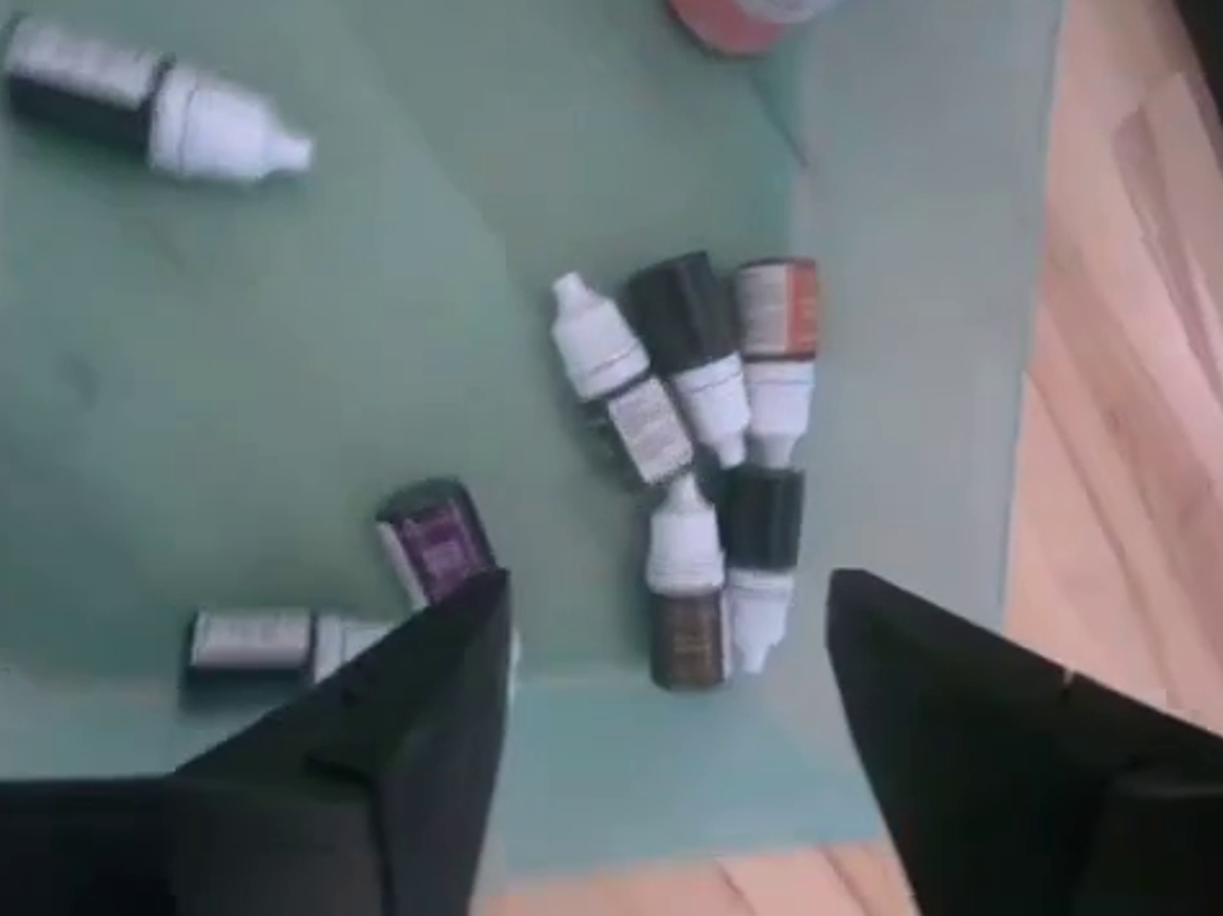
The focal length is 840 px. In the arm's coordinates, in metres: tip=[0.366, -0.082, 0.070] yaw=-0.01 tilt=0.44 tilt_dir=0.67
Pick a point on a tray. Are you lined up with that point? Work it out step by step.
Tray: pixel (153, 427)
Going straight down, the gripper lands at: (509, 510)
Gap right in the image ~ -0.071 m
Gap up in the image ~ 0.019 m
Image right, in the arm's axes = (cos(yaw), sin(yaw)) = (cos(-0.01), sin(-0.01)) = (1.000, -0.010)
Image up, in the arm's axes = (-sin(yaw), cos(yaw)) = (0.010, 1.000)
Move = gap right * image right + gap up * image up = -0.071 * (1.000, -0.010) + 0.019 * (0.010, 1.000) = (-0.071, 0.020) m
Target = tip + move = (0.366, -0.082) + (-0.071, 0.020) = (0.295, -0.062) m
Distance to move = sqrt((-0.071)**2 + 0.020**2) = 0.074 m
Lined up (within 0.02 m)? 0.074 >= 0.02, so no
